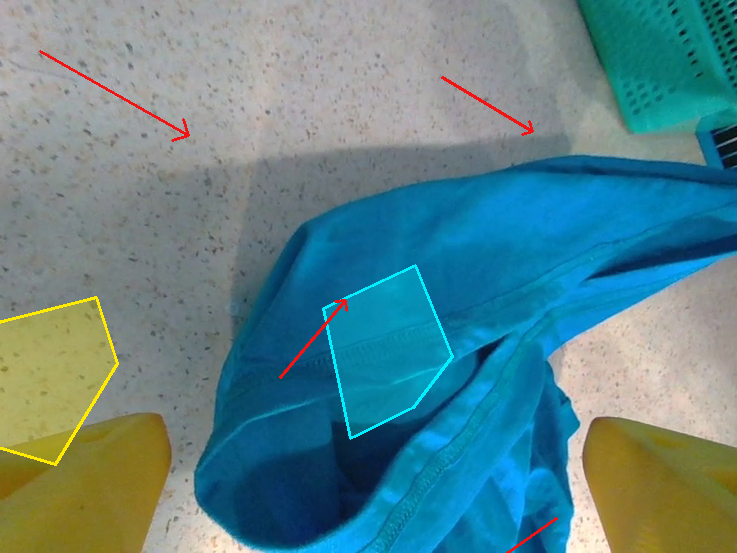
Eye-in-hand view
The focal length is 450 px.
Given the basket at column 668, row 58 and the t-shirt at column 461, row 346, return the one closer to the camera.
The t-shirt
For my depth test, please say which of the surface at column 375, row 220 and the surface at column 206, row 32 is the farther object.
The surface at column 206, row 32
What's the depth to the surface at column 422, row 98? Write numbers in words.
Three hundred forty-six millimetres
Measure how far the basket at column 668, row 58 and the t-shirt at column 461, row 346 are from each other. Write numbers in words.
Four hundred sixteen millimetres
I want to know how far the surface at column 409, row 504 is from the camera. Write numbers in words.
One hundred sixty-nine millimetres
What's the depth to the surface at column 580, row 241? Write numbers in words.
Two hundred seventy-three millimetres
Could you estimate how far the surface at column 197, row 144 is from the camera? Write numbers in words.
Two hundred forty-eight millimetres
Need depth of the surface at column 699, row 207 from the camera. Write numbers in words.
Three hundred two millimetres
